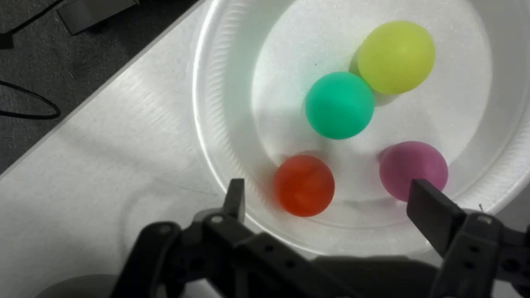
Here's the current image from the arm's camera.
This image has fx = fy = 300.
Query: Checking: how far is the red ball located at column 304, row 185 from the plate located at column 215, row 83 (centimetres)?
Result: around 8.2 centimetres
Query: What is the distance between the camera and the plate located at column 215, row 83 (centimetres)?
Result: around 17.8 centimetres
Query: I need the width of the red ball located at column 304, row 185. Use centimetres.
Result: around 4.0 centimetres
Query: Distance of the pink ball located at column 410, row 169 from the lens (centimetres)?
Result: around 18.0 centimetres
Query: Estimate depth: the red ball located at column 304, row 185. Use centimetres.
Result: around 18.8 centimetres
